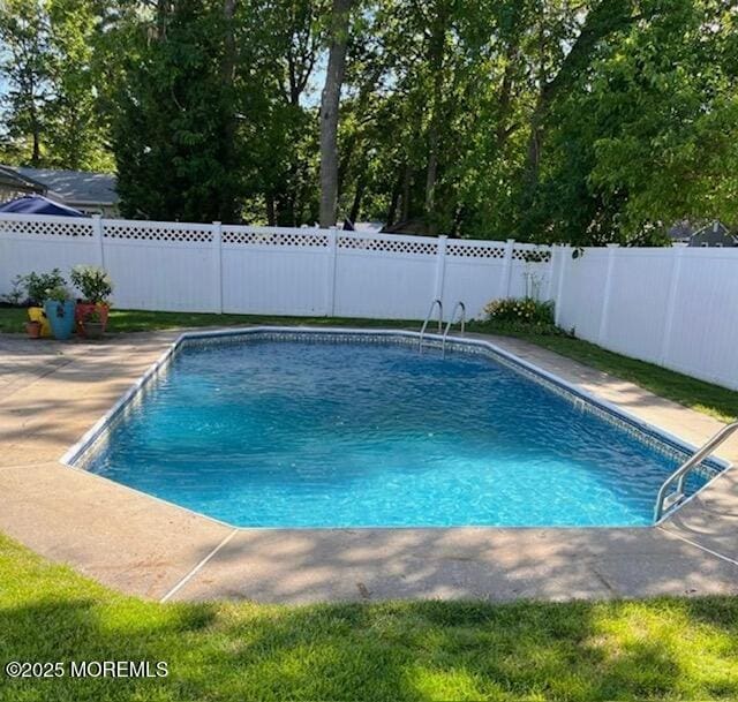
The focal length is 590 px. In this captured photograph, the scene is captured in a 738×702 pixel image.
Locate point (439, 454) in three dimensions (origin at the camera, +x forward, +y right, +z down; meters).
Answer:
(5.93, 0.71, 1.04)

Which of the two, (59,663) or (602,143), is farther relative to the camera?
(602,143)

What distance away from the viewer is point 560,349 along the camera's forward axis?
1052cm

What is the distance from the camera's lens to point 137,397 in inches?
269

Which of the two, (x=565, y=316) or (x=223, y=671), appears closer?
(x=223, y=671)

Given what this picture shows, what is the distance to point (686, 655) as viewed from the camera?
2.29m

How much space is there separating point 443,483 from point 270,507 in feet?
5.10

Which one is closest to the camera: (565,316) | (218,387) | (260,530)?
(260,530)

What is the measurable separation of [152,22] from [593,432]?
1503 centimetres

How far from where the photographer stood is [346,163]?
23812 mm

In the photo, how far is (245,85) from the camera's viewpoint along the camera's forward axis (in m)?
17.7

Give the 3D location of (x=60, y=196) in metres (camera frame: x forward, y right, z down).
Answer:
(22.42, -11.63, -5.83)

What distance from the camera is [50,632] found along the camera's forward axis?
2215 mm

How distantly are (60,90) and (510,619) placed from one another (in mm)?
34149

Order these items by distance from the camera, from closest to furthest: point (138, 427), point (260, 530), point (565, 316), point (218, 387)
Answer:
1. point (260, 530)
2. point (138, 427)
3. point (218, 387)
4. point (565, 316)

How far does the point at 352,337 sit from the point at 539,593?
9197 millimetres

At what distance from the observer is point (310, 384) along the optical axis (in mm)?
8570

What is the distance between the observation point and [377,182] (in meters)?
26.9

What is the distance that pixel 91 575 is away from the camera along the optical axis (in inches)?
110

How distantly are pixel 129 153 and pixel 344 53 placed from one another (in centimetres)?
627

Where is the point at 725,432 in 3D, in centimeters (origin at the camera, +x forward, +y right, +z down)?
(379, 227, 52)

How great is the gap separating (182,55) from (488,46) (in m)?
8.06

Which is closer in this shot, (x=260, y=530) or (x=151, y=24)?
(x=260, y=530)
